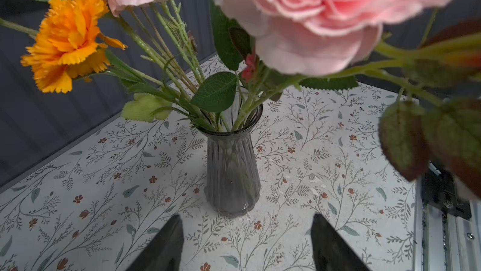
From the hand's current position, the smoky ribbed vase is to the left.
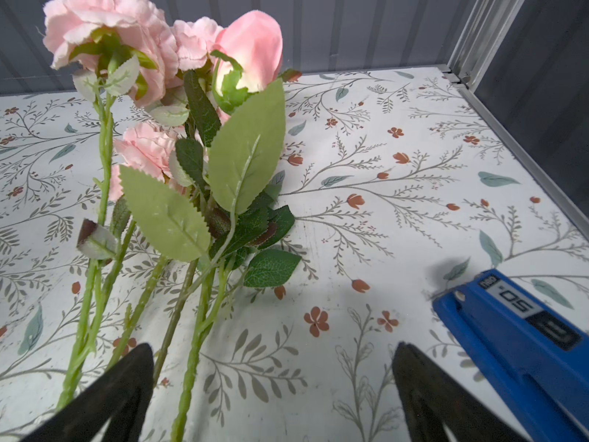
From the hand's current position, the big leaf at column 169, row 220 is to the left.
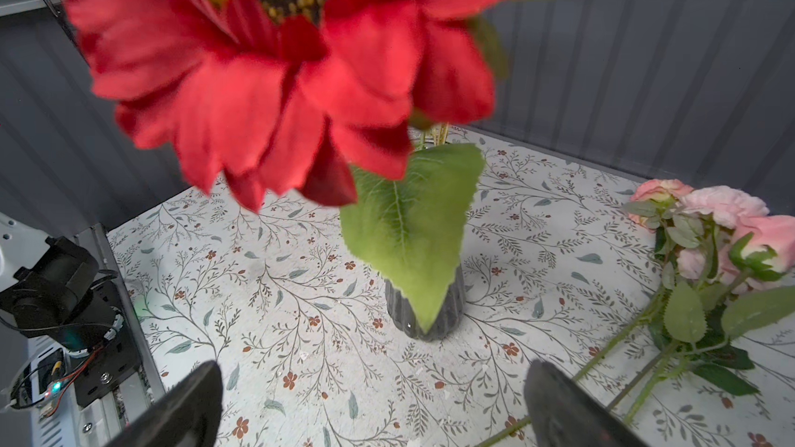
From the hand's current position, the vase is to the right.
